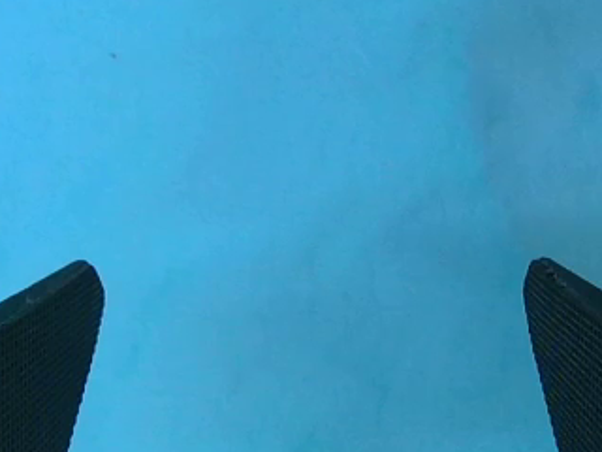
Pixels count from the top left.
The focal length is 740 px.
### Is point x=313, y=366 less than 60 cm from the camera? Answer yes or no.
Yes.

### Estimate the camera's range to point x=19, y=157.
32.8 cm.

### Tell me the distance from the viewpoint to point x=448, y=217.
26.1 cm.

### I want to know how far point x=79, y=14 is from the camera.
31.2 cm.

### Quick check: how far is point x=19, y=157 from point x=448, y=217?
19.0 cm.

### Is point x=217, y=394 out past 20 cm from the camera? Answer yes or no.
Yes.

